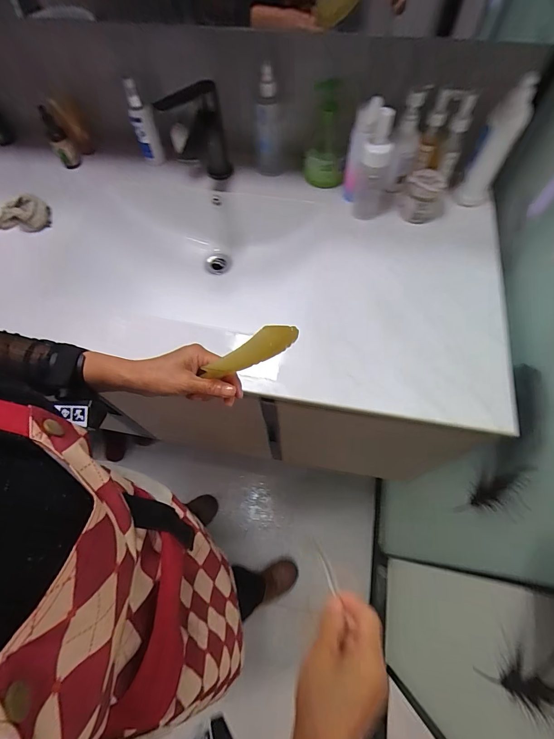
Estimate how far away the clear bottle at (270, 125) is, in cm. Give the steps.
Edges: (269, 61), (268, 175)
Physical span ≈ 21.6 cm
Apparent span = √((269 − 268)² + (175 − 61)²) = 114 px
Focal length ≈ 350 px
Depth = focal length × physical span ÷ apparent span = 350 × 21.6 ÷ 114 = 66.3 cm
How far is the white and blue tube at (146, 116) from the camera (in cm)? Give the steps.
Edges: (129, 77), (155, 164)
Physical span ≈ 17.9 cm
Apparent span = √((155 − 129)² + (164 − 77)²) = 91 px
Depth = focal length × physical span ÷ apparent span = 350 × 17.9 ÷ 91 = 68.8 cm
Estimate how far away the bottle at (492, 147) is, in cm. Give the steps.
Edges: (534, 72), (462, 206)
Physical span ≈ 25.8 cm
Apparent span = √((534 − 462)² + (206 − 72)²) = 152 px
Depth = focal length × physical span ÷ apparent span = 350 × 25.8 ÷ 152 = 59.4 cm
